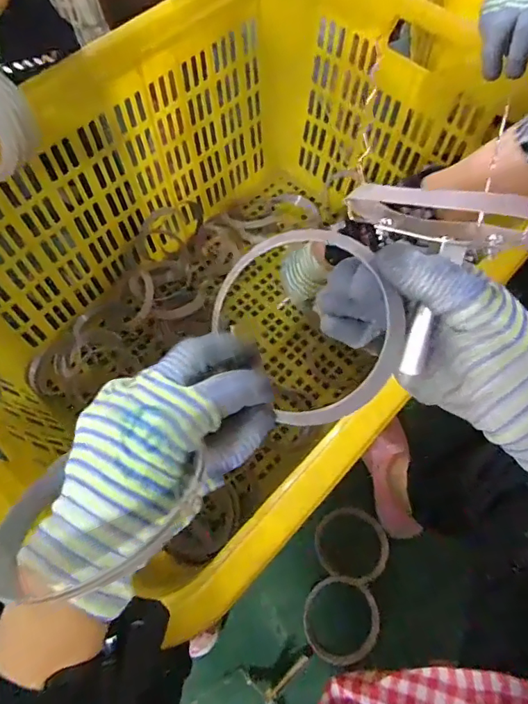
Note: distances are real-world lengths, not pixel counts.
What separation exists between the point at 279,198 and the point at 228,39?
1.114 feet

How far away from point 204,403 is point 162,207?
743mm

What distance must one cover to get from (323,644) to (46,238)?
742mm

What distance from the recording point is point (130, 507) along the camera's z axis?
8.71 inches

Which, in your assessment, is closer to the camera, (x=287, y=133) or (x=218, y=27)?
(x=218, y=27)

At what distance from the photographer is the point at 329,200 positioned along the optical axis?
3.440 ft

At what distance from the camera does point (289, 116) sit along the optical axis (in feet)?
3.21

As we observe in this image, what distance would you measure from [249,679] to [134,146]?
0.83 meters

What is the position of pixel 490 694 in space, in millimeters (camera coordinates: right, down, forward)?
(172, 261, 359)

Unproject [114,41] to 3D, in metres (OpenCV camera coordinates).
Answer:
(-0.196, -0.409, 0.621)

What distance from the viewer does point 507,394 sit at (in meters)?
0.26

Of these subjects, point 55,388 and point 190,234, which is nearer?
point 55,388

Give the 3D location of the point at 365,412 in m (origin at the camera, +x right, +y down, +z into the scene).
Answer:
(0.090, 0.054, 0.416)

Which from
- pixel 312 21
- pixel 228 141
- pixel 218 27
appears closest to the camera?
pixel 218 27

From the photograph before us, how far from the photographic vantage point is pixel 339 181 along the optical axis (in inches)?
39.86

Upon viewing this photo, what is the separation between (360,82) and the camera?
81.4 centimetres

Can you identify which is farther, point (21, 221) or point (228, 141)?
point (228, 141)

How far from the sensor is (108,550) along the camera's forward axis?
0.717 feet

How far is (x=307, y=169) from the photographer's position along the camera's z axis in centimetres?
104.3

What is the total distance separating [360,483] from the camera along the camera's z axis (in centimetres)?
79.0

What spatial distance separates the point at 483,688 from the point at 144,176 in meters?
0.81

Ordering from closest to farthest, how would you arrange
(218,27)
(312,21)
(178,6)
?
(178,6)
(218,27)
(312,21)

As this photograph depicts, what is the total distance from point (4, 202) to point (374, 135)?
635 mm
